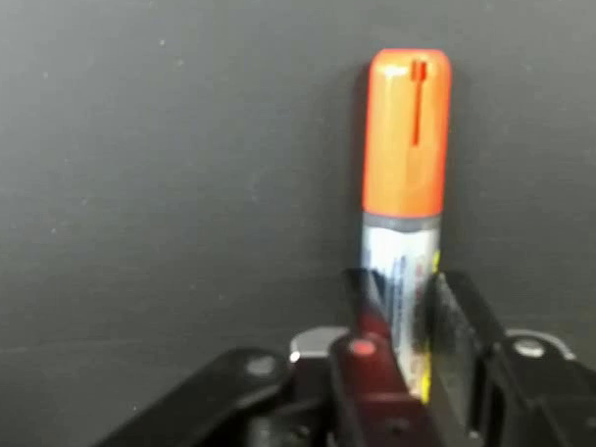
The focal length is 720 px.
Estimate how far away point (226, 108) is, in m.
0.172
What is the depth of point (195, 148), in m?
0.174
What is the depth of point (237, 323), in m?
0.187
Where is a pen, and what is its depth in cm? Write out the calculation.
Position in the image: (405, 139)
Edge pixels: (361, 220), (441, 225)
Span in the image = √((441 − 361)² + (225 − 220)²) = 80 px
Actual span ≈ 1.9 cm
Depth = focal length × actual span / span in the image = 720 × 1.9 / 80 = 17.1 cm
